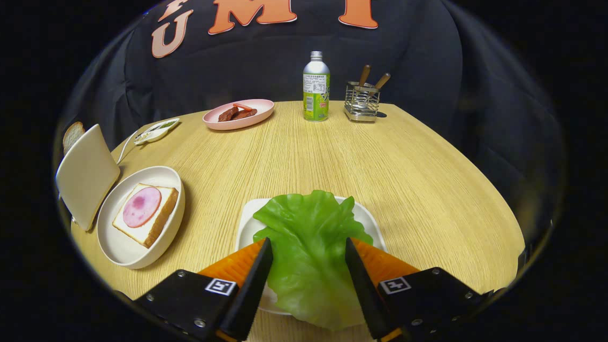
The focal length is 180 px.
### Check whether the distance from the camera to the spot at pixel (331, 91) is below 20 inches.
no

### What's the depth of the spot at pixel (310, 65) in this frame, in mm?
340 millimetres

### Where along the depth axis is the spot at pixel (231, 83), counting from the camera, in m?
0.628 metres

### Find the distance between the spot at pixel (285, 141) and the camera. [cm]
34.9 centimetres

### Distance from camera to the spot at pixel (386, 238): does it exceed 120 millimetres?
yes

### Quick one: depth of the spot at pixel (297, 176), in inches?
9.9 inches

